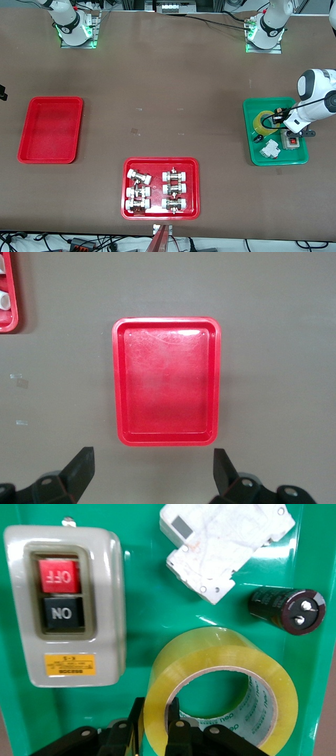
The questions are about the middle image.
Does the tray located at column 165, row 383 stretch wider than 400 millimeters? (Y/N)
N
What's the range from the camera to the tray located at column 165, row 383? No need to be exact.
0.54 meters
